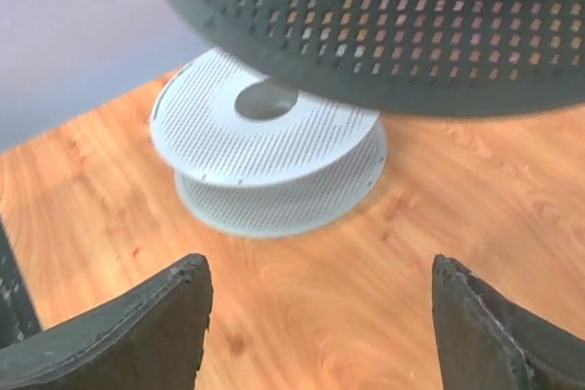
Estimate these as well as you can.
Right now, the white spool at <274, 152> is 279 mm from the gripper tips.
